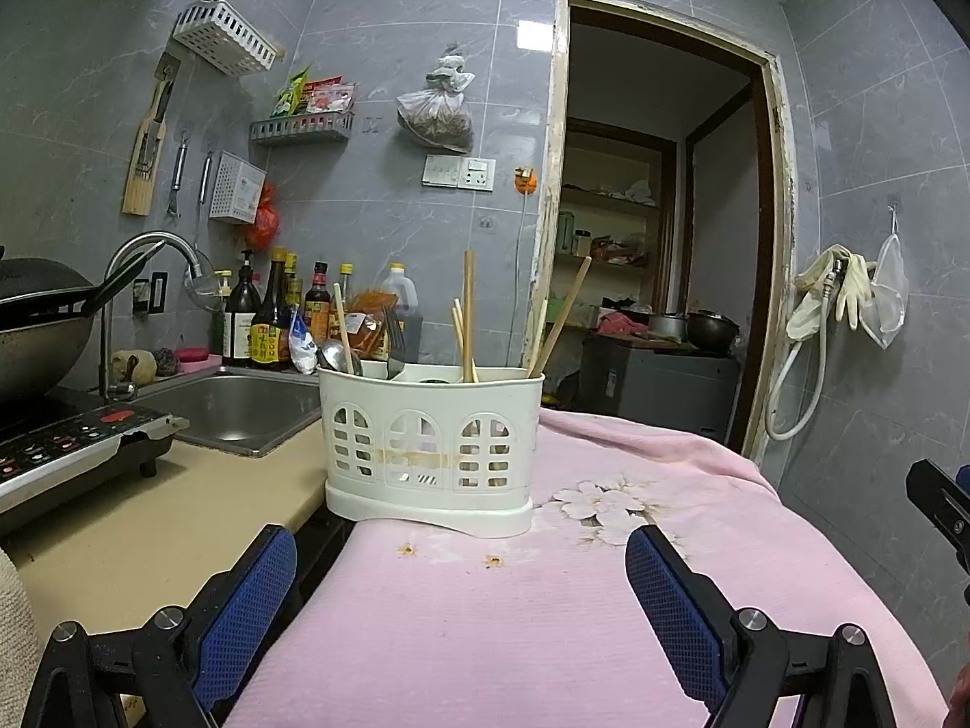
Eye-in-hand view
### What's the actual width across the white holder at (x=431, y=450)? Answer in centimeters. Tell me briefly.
For the white holder at (x=431, y=450), the width is 17.5 centimeters.

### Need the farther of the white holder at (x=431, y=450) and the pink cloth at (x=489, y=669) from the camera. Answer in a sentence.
For the white holder at (x=431, y=450) versus the pink cloth at (x=489, y=669), the deeper object is the white holder.

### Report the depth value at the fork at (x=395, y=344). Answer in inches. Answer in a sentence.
From the lens, the fork at (x=395, y=344) is about 36.1 inches away.

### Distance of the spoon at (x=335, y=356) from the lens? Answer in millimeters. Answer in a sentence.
Along the camera's viewing axis, the spoon at (x=335, y=356) is 340 millimeters out.

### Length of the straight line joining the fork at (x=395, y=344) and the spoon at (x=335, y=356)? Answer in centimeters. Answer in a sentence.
Going straight from the fork at (x=395, y=344) to the spoon at (x=335, y=356) covers 58.6 centimeters.

